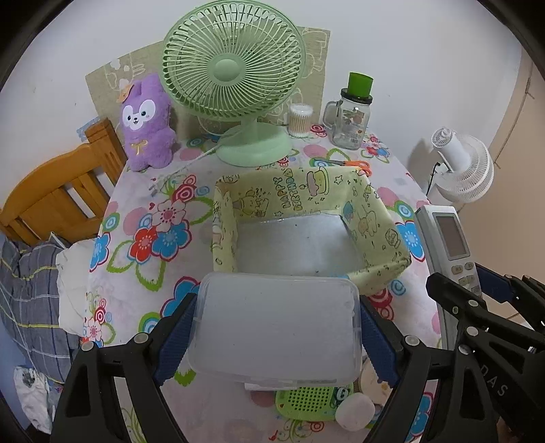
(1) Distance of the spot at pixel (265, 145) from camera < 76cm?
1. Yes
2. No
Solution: 1
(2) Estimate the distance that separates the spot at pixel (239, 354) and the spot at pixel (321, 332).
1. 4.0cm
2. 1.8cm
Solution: 1
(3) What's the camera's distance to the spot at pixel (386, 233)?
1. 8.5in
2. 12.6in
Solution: 1
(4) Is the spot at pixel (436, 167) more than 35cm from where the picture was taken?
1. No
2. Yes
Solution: 2
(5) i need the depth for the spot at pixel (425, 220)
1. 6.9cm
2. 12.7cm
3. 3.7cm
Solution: 2
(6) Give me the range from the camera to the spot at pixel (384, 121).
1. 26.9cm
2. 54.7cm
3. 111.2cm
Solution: 2
